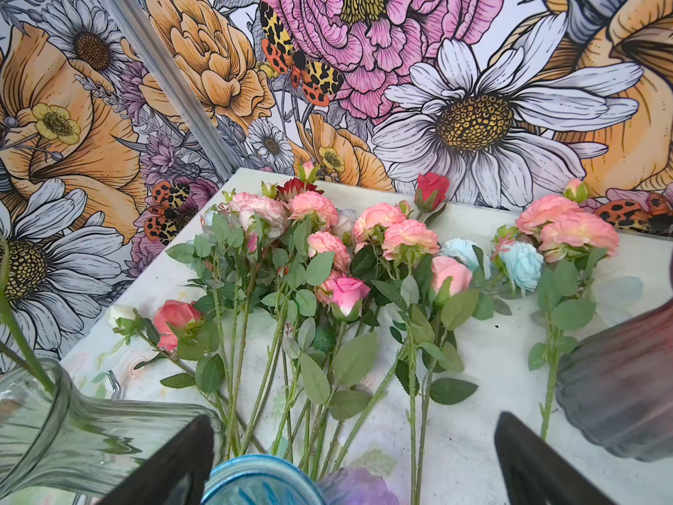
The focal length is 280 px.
Q1. Camera-to-spot at x=482, y=59 range (cm)? Round it. Tell me briefly.
A1. The spot at x=482, y=59 sits about 34 cm away.

Q2. I'd like the distance from the camera to the spot at x=441, y=164. In cm, please. Round it. Tell me briefly.
A2. Roughly 48 cm.

Q3. Give me the depth of the spot at x=46, y=125. In cm, please. Round it. Tell me briefly.
A3. Its depth is about 53 cm.

